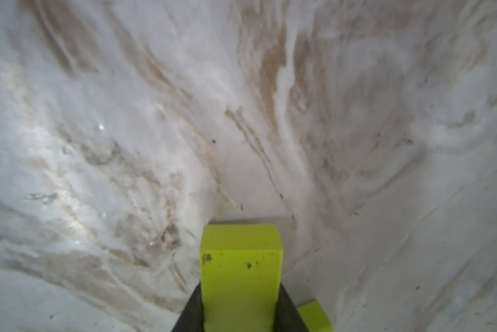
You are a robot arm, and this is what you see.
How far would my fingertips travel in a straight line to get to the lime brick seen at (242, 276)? 2.8 centimetres
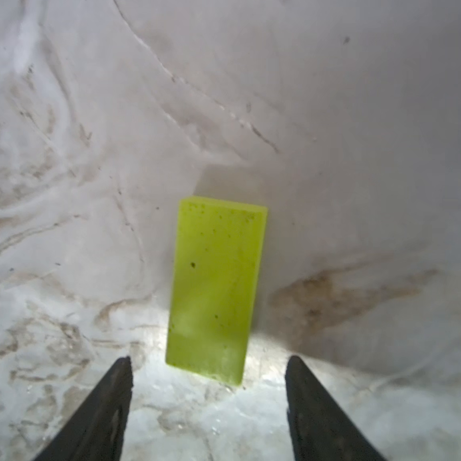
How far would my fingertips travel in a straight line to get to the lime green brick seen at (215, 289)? 2.9 centimetres
